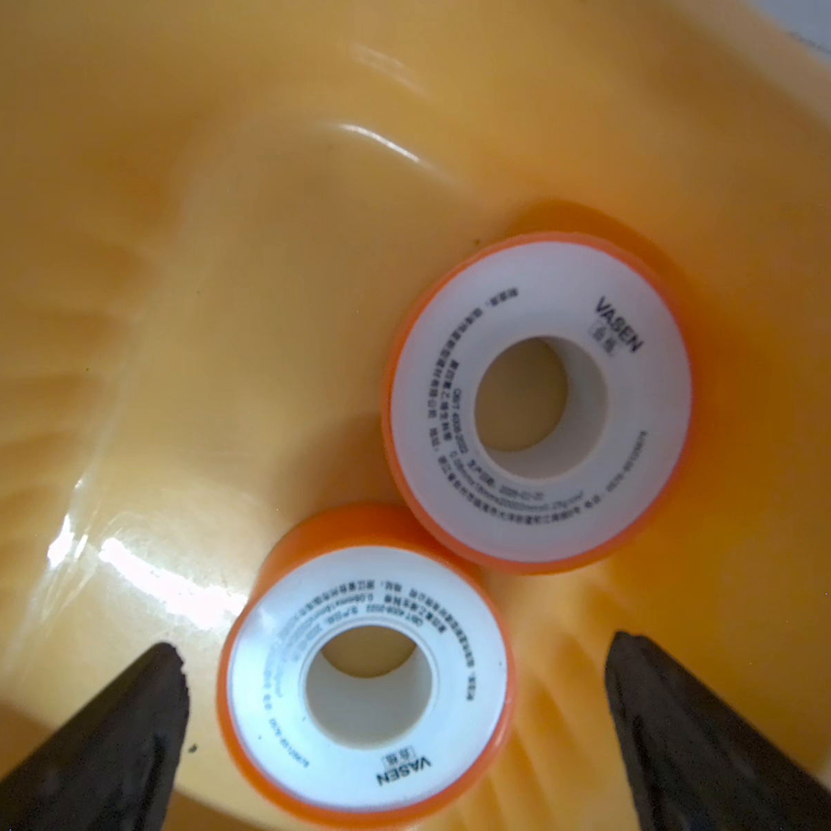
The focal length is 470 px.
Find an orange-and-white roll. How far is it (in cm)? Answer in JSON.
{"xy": [361, 751], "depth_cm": 11.7}
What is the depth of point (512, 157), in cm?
10.9
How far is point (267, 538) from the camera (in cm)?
13.3
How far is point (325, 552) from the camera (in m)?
0.110
